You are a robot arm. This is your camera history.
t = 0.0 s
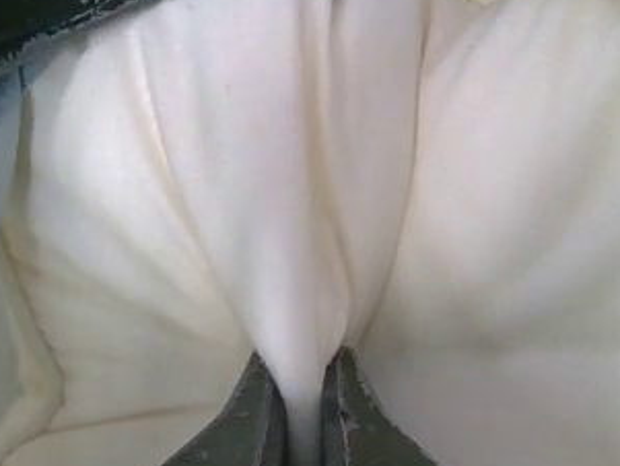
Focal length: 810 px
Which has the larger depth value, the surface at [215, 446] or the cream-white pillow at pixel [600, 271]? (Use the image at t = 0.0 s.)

the cream-white pillow at pixel [600, 271]

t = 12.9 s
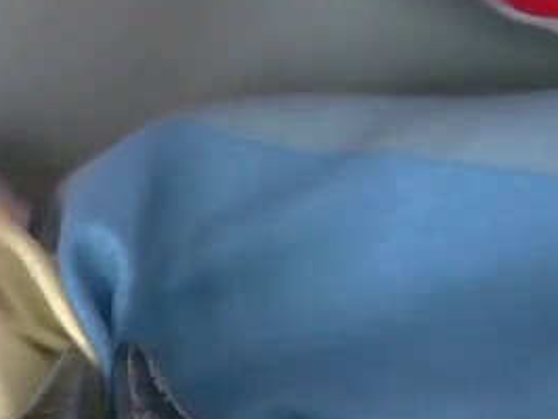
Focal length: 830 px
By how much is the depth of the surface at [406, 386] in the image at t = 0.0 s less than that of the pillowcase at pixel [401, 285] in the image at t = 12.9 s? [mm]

35 mm

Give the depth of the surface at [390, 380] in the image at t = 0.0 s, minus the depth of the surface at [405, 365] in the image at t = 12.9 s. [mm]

-29 mm

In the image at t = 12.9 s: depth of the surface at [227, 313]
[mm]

approx. 170 mm

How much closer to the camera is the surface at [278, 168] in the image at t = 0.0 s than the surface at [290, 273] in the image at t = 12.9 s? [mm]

34 mm

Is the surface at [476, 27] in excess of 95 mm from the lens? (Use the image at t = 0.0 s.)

yep

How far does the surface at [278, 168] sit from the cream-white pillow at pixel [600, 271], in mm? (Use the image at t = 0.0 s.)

approx. 56 mm

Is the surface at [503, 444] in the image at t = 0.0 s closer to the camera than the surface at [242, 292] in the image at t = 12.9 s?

yep

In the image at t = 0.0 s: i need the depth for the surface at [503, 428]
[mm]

approx. 133 mm

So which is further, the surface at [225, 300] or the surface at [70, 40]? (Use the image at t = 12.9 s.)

the surface at [70, 40]

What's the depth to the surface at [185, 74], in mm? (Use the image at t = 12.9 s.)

approx. 225 mm

